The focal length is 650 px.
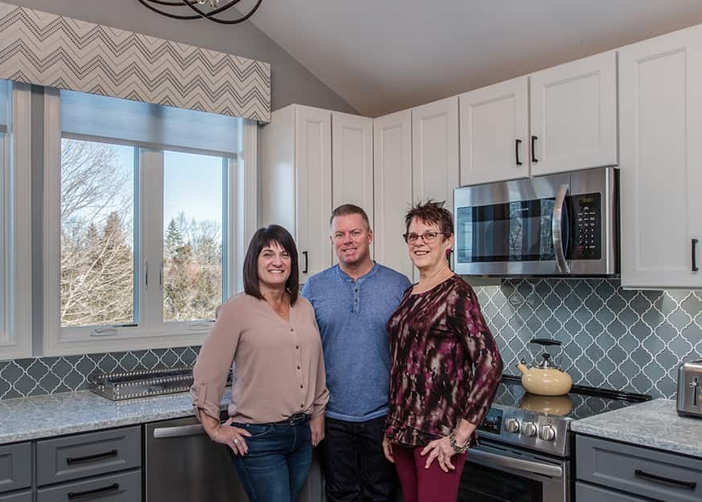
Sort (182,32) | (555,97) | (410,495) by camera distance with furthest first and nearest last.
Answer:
(182,32) → (555,97) → (410,495)

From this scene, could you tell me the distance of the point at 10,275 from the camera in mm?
2669

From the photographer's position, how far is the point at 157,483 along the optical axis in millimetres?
2380

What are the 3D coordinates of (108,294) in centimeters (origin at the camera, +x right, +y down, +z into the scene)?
(-114, 20, 302)

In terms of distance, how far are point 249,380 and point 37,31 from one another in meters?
1.73

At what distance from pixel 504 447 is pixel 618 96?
1350 millimetres

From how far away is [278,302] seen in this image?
87.5 inches

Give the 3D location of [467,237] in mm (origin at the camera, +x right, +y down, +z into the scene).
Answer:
(509, -60, 2832)

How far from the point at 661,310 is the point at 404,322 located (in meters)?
1.19

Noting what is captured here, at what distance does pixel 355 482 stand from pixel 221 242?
1598mm

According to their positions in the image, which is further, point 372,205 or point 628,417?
point 372,205

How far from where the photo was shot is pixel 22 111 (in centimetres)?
268

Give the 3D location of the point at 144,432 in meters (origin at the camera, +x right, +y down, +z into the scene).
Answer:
(-0.75, 0.66, 2.35)

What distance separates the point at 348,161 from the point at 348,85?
56cm

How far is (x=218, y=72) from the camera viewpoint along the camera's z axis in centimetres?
318

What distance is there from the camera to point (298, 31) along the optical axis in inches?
131

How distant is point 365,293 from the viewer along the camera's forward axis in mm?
2257

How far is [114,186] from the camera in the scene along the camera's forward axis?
10.1ft

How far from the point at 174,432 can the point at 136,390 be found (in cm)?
34

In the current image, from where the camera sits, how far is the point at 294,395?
2.12 metres

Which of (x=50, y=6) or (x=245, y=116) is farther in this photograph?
(x=245, y=116)

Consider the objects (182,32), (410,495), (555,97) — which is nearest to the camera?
(410,495)

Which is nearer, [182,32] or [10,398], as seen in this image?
[10,398]
